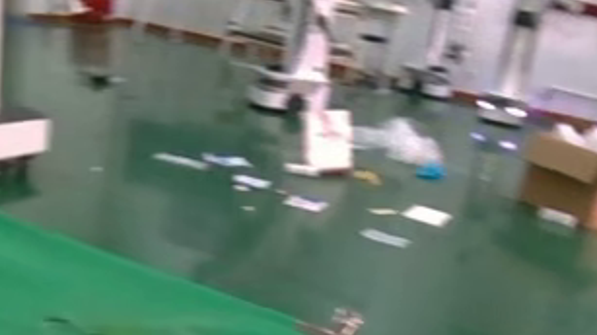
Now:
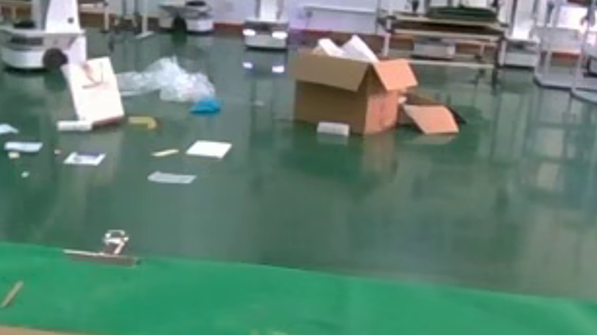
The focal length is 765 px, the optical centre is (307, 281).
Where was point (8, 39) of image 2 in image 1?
[257, 79]
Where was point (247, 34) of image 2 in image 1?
[483, 105]
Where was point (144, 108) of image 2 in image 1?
[369, 162]
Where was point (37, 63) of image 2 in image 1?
[279, 104]
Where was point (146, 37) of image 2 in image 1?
[383, 95]
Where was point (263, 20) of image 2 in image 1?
[502, 95]
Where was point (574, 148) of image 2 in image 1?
out of view
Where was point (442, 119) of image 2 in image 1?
out of view
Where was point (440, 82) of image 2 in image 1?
out of view
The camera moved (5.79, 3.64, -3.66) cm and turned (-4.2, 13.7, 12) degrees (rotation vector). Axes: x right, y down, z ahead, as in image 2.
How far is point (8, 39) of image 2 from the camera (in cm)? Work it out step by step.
Match in image 1: (257, 79)
Lens distortion: small
Corrected for the turn = (257, 79) rotated by (4.2, -13.7, -12) degrees = (13, 41)
Disparity in x = 13 − 8 = 5 px, too small to triangulate
Depth by eye ≈ 475.2 cm
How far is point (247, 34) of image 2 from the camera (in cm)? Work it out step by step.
Match in image 1: (483, 105)
Lens distortion: small
Corrected for the turn = (483, 105) rotated by (4.2, -13.7, -12) degrees = (254, 35)
Disparity in x = 254 − 247 = 7 px, too small to triangulate
Depth by eye ≈ 573.6 cm
